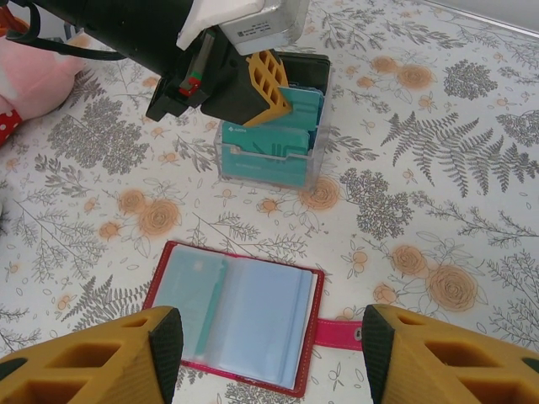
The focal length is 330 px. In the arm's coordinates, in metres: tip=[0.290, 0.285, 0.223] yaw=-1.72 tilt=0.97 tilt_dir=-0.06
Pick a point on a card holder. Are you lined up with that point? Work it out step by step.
Card holder: pixel (252, 313)
Where the gripper would land if it went straight down: (307, 362)
Offset right in the picture: about -0.045 m
Offset up in the picture: about 0.040 m
Picture right, in the arm's axes = (cos(yaw), sin(yaw)) = (cos(-1.72), sin(-1.72)) = (-0.149, -0.989)
Picture up, in the arm's axes = (-sin(yaw), cos(yaw)) = (0.989, -0.149)
Move = offset right * picture right + offset up * picture up = -0.045 * (-0.149, -0.989) + 0.040 * (0.989, -0.149) = (0.046, 0.039) m
Target = tip + move = (0.290, 0.285) + (0.046, 0.039) = (0.336, 0.324) m
Distance to move = sqrt(0.046^2 + 0.039^2) = 0.060 m
Lined up (within 0.02 m)? 0.060 >= 0.02, so no
